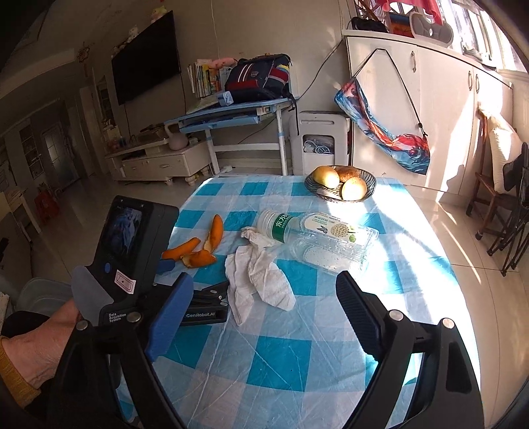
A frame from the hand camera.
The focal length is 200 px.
Q: Would nudging the camera leftward bring the pale round fruit at 353,189 closer to the middle of the view?
A: No
Q: Would panning the wrist camera slightly left bring the basket at 366,176 nearer the image centre?
A: No
Q: To keep a napkin apart from the pale round fruit at 353,189, which side of the photo, left or right, should it be placed on?
A: Left
